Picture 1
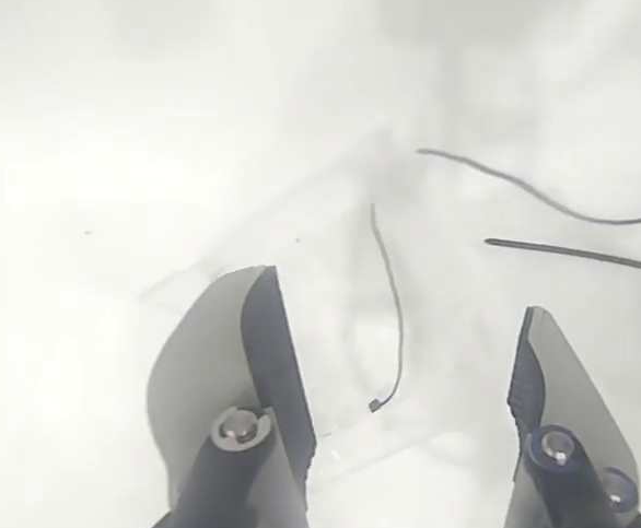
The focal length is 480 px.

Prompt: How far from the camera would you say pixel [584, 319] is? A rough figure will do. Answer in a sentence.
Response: From the viewpoint of this photo, pixel [584, 319] is 183 millimeters away.

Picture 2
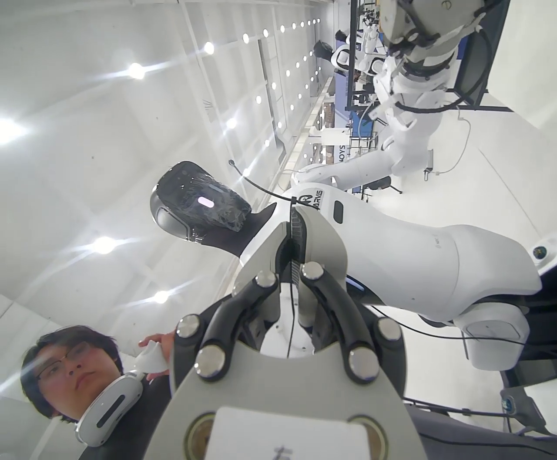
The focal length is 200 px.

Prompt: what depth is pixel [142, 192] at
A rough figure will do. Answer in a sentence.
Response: The camera sees pixel [142, 192] at a depth of 2565 millimeters.

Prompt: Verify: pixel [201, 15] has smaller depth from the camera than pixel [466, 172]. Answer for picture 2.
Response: no

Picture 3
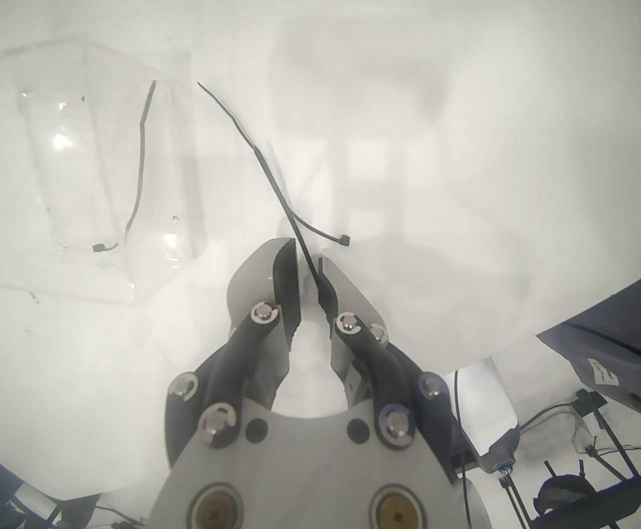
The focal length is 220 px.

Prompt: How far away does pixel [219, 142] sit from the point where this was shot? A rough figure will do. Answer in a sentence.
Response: The photo places pixel [219, 142] at a depth of 110 millimeters.

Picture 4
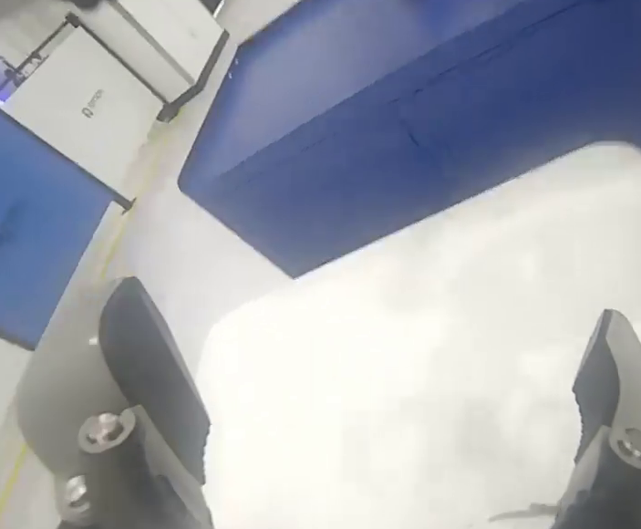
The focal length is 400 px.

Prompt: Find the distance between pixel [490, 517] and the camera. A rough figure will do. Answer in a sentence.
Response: From the lens, pixel [490, 517] is about 283 millimeters away.

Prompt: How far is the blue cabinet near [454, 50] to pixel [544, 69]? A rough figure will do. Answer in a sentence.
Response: The blue cabinet near [454, 50] and pixel [544, 69] sit about 94 millimeters from each other.

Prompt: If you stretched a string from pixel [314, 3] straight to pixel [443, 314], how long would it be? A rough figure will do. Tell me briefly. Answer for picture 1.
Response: Straight-line distance, pixel [314, 3] to pixel [443, 314]: 133 millimeters.

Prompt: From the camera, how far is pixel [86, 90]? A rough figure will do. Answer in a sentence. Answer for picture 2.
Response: The distance from the camera to pixel [86, 90] is 1978 millimeters.

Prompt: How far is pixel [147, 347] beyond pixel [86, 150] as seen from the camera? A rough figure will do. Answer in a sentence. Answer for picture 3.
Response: Pixel [147, 347] is more remote from the camera than pixel [86, 150] by 42 millimeters.

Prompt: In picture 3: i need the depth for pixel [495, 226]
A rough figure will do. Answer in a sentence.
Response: Along the camera's viewing axis, pixel [495, 226] is 109 millimeters out.

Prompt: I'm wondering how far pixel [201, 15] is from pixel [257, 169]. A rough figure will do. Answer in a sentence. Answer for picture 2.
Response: The straight-line distance between pixel [257, 169] and pixel [201, 15] is 2725 millimeters.

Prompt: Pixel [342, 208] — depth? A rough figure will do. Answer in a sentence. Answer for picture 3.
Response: Pixel [342, 208] sits 114 millimeters from the camera.

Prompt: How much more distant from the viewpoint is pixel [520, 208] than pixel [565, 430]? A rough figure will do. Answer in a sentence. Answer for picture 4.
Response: Compared with pixel [565, 430], pixel [520, 208] is farther from the lens by 143 millimeters.

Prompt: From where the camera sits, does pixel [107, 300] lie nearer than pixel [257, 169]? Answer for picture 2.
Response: yes

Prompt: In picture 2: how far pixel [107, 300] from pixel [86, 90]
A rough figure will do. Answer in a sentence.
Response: The segment joining pixel [107, 300] and pixel [86, 90] has a length of 2355 millimeters.

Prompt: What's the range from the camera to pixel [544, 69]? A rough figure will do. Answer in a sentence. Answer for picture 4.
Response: The z-distance from the camera to pixel [544, 69] is 396 millimeters.

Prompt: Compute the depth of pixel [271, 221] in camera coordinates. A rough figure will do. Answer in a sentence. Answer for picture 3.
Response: The depth of pixel [271, 221] is 121 millimeters.

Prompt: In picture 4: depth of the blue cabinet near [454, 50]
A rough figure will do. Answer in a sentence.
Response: The camera sees the blue cabinet near [454, 50] at a depth of 401 millimeters.

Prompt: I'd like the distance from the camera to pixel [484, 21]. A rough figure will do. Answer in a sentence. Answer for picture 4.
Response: Pixel [484, 21] is at a depth of 378 millimeters.

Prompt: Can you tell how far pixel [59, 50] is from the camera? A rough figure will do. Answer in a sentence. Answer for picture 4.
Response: The camera is separated from pixel [59, 50] by 3432 millimeters.

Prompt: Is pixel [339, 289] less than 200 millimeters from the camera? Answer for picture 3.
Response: yes

